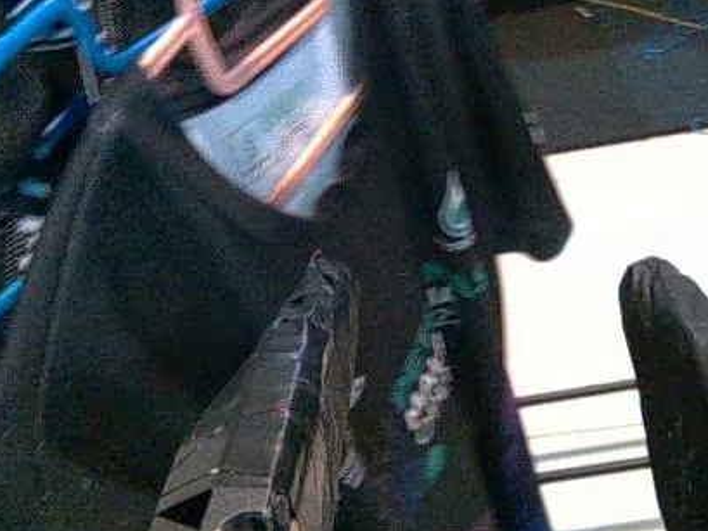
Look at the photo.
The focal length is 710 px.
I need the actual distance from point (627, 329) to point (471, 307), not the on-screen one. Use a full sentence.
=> The straight-line distance between point (627, 329) and point (471, 307) is 37.8 cm.
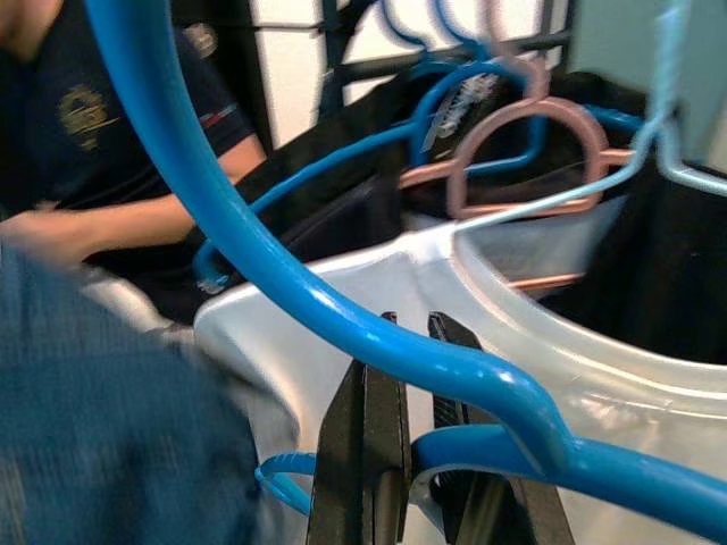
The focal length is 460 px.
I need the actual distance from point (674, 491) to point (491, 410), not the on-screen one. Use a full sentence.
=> The straight-line distance between point (674, 491) and point (491, 410) is 2.1 cm.
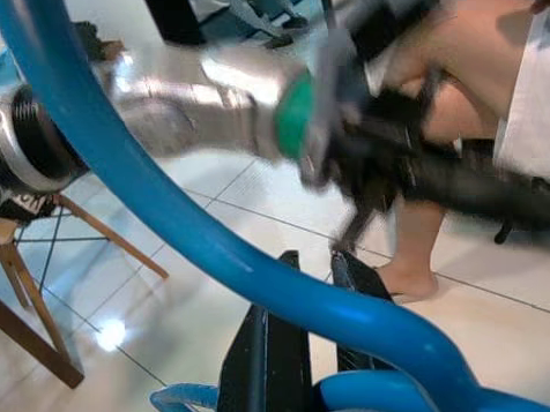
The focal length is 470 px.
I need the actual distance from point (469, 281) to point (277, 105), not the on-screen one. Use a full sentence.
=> The straight-line distance between point (469, 281) and point (277, 105) is 87.0 cm.
